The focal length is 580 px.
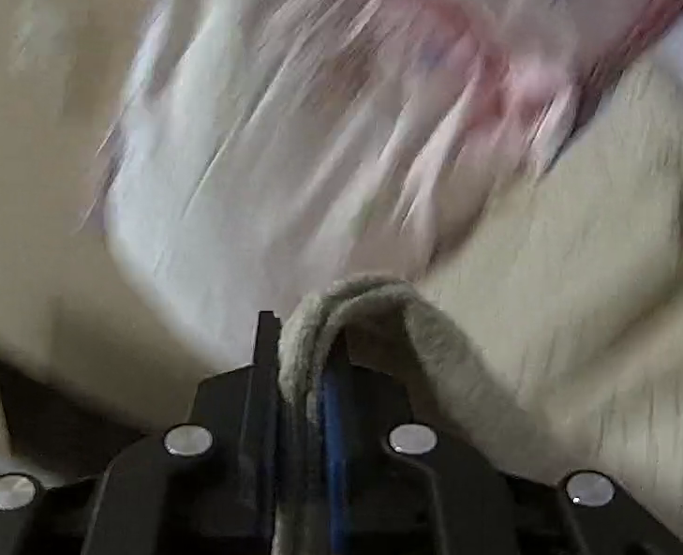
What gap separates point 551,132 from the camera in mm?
276

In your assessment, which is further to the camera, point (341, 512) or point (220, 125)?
point (220, 125)

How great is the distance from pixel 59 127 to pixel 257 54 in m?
0.339

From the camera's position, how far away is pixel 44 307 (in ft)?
2.866

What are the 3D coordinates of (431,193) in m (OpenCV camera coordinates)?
(0.053, -0.049, 0.332)

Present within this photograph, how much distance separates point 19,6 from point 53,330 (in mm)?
642

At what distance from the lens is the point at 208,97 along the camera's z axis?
1.159 feet

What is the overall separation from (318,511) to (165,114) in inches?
13.65

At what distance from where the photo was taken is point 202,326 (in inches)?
20.37

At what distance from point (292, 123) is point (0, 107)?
0.415m

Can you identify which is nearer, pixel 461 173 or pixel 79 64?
pixel 461 173

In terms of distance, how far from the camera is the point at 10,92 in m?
0.519

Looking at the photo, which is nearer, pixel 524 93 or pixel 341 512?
pixel 341 512

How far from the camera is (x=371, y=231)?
0.370 metres

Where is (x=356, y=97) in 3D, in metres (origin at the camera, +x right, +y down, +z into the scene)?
(0.010, -0.105, 0.322)

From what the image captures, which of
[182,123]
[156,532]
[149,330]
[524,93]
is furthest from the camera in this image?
[149,330]

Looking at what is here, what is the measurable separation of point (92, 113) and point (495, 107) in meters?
0.413

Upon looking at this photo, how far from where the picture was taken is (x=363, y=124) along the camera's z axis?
1.085 feet

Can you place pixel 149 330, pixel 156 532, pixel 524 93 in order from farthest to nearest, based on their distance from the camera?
pixel 149 330, pixel 524 93, pixel 156 532

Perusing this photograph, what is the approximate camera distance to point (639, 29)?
9.02 inches

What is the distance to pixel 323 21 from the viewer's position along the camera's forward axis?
30.3 cm

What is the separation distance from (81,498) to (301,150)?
0.302 metres

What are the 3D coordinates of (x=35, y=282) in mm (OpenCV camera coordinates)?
(-482, 21, 815)
